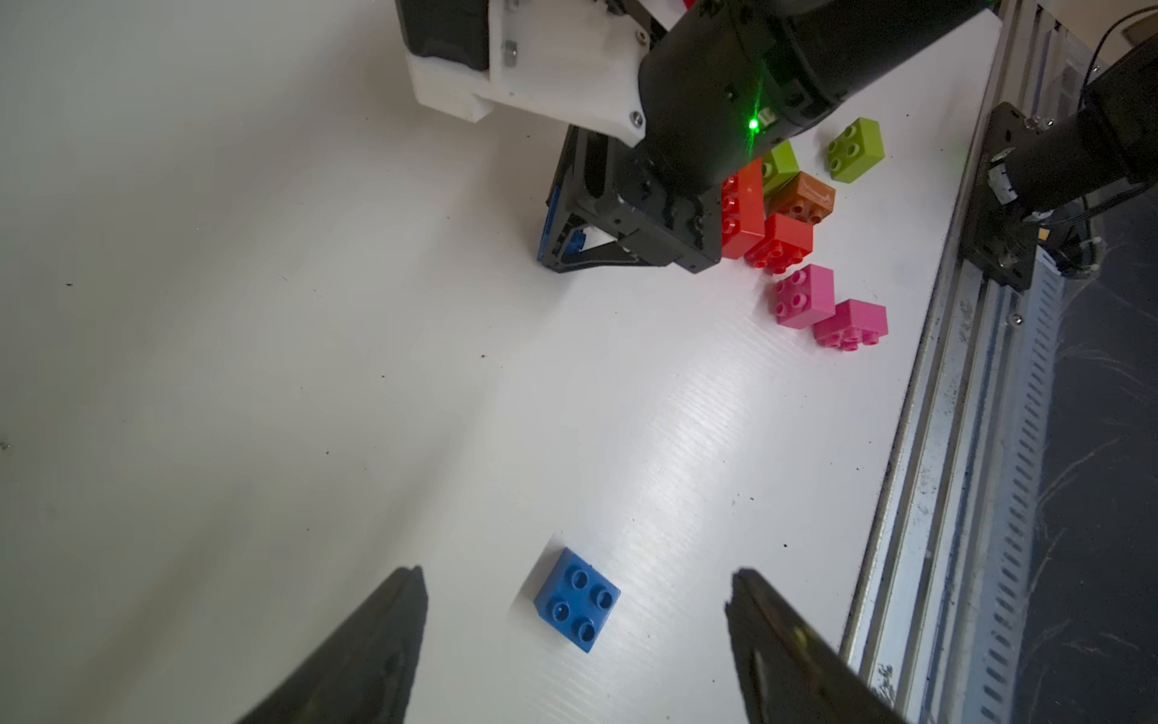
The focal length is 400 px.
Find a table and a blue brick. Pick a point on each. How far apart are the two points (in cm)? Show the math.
Table: pixel (251, 376), depth ~ 20.5 cm
Blue brick: pixel (576, 599), depth ~ 20.7 cm
Gap in the image plane ~ 19.8 cm
Depth gap = 20.7 - 20.5 = 0.2 cm
Total distance = sqrt(gap in the image plane**2 + depth gap**2) = sqrt(19.8**2 + 0.2**2) = 19.8 cm
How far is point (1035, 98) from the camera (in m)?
0.44
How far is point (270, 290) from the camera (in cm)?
21.6
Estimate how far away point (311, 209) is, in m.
0.23
